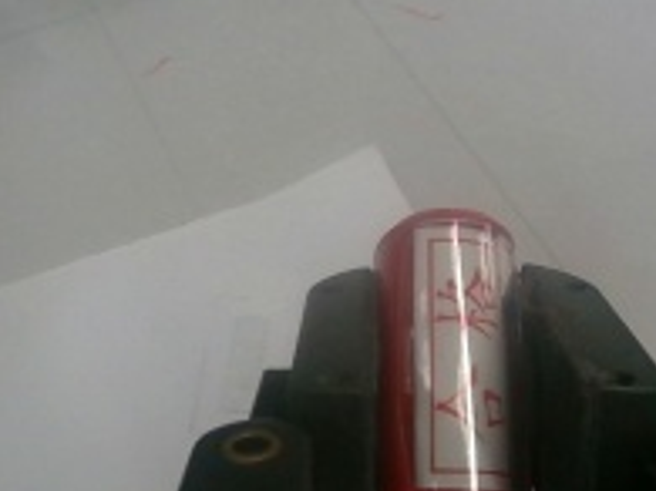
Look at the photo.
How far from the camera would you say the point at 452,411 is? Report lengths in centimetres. 8.7 centimetres
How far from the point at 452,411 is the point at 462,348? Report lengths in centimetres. 0.8 centimetres
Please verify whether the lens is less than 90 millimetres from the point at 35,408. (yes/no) No
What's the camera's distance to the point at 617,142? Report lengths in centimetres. 24.9 centimetres
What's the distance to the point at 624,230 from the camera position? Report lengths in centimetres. 22.9 centimetres
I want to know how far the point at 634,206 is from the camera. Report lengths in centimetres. 23.4 centimetres
